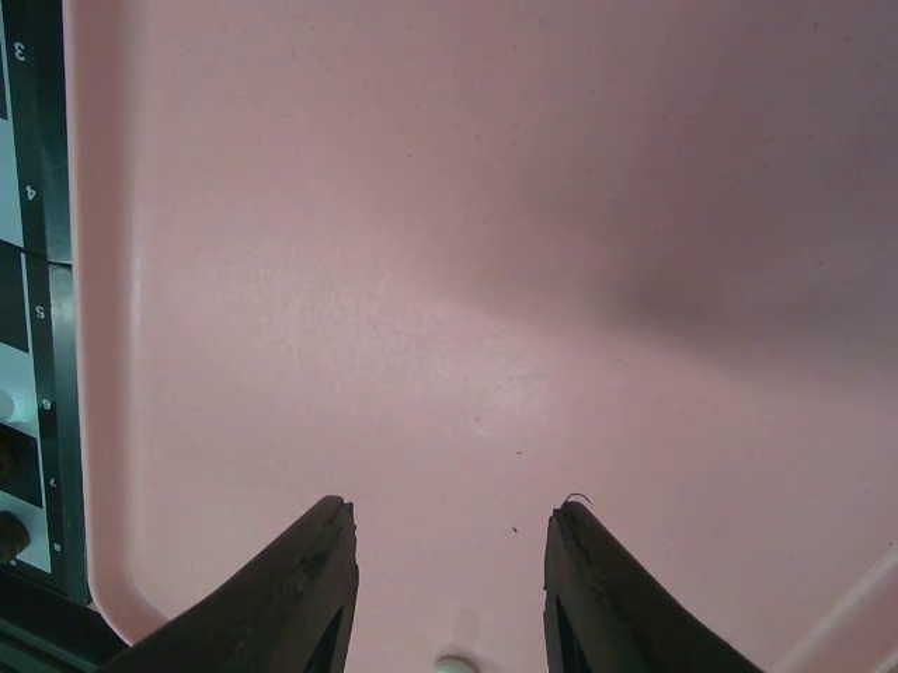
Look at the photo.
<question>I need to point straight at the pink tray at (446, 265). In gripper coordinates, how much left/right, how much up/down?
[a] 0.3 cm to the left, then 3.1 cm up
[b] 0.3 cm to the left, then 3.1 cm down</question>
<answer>a</answer>
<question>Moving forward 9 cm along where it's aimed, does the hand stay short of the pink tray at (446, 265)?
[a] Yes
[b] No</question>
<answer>b</answer>
